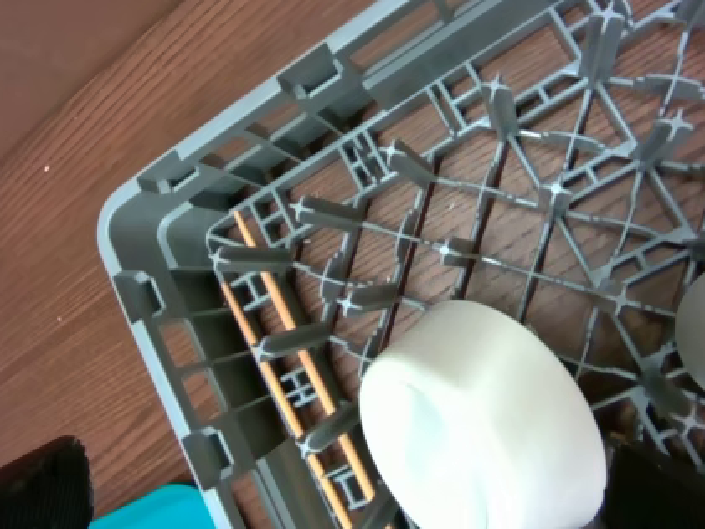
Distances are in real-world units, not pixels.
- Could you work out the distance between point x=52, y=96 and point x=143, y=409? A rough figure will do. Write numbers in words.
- Twenty-six centimetres.
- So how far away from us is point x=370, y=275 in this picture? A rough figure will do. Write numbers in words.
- Thirty-five centimetres.
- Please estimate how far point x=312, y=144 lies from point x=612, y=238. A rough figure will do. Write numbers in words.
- Eighteen centimetres.
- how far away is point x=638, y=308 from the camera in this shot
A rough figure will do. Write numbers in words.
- Twenty-nine centimetres.
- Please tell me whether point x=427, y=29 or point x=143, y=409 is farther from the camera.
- Point x=143, y=409.
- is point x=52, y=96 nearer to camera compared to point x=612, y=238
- No.
